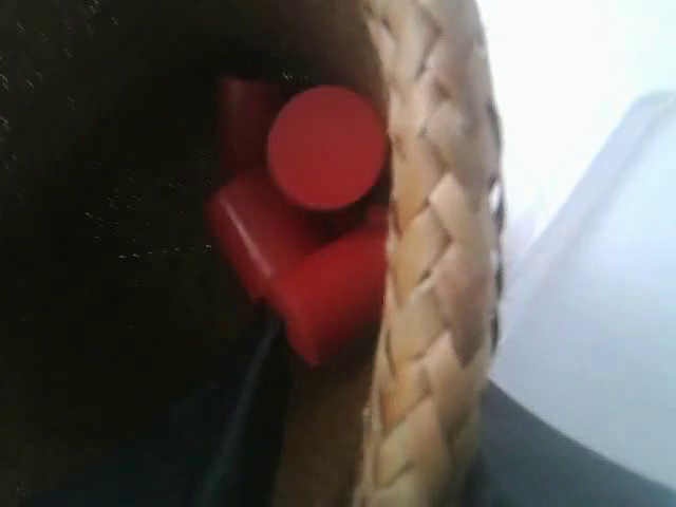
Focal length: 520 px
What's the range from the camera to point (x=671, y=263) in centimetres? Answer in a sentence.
In camera coordinates, point (x=671, y=263) has a depth of 31.5 centimetres.
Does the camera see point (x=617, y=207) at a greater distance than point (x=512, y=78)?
Nope
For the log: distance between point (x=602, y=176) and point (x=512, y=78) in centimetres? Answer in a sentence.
Point (x=602, y=176) and point (x=512, y=78) are 10.1 centimetres apart.
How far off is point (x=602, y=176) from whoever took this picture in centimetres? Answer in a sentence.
The camera's distance to point (x=602, y=176) comes out to 34.6 centimetres.
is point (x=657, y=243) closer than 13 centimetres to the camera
Nope
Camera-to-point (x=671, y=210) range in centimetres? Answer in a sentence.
Point (x=671, y=210) has a depth from the camera of 32.8 centimetres.
